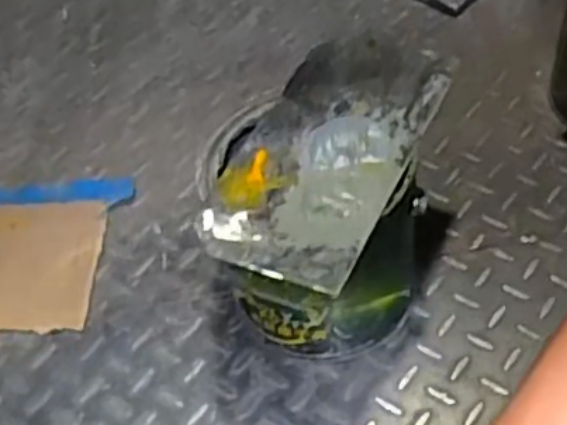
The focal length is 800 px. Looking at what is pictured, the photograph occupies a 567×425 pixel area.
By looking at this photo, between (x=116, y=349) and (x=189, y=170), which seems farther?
(x=189, y=170)

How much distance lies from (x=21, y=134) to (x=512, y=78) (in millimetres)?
523

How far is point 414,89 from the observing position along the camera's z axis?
61.9 cm

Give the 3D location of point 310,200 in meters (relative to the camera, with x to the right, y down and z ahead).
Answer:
(0.019, -0.008, 0.549)

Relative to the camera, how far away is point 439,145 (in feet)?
2.60

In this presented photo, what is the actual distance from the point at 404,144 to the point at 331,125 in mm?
54

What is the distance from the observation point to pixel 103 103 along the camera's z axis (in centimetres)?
89.5

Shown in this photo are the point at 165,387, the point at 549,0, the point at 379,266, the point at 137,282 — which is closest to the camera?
the point at 379,266

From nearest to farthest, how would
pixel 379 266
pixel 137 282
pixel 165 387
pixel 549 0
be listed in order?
pixel 379 266 → pixel 165 387 → pixel 137 282 → pixel 549 0

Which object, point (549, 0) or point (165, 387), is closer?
point (165, 387)

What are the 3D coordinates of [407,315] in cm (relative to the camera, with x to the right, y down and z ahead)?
(10.4, 8.7, 66.8)

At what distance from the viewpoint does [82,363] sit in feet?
2.24

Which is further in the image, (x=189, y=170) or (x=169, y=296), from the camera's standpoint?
(x=189, y=170)

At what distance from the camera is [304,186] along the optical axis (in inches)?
21.98

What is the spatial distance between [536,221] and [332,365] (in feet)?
0.77

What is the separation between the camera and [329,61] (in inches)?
25.17

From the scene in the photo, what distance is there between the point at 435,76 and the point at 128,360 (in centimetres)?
34.2

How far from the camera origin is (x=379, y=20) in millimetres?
929

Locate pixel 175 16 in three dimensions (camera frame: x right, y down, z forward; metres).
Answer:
(-0.125, -0.228, 0.957)

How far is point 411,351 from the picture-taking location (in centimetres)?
65.4

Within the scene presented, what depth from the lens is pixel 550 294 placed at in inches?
26.20

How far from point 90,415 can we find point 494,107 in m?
0.49

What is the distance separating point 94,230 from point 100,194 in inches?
1.61
